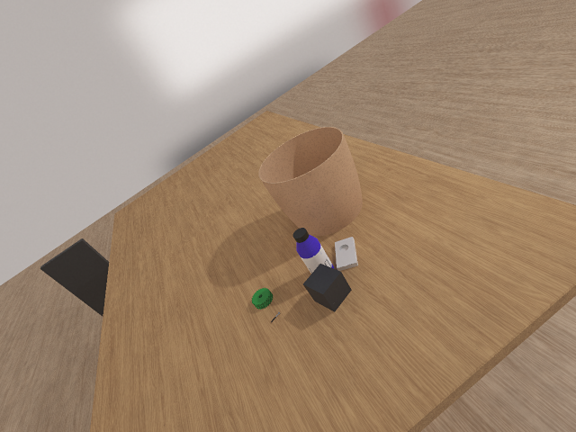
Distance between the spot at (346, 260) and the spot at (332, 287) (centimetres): 10.6
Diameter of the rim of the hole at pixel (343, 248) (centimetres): 2.2
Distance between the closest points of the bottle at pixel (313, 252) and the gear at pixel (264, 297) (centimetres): 10.2
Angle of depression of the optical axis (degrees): 32
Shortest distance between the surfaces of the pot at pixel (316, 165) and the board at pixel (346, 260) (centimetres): 4.3
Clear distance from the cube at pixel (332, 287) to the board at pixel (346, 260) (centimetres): 2.7
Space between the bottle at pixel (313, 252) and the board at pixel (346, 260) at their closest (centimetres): 0.9
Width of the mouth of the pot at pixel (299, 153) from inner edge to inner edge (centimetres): 21.6
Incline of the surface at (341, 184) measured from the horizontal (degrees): 86
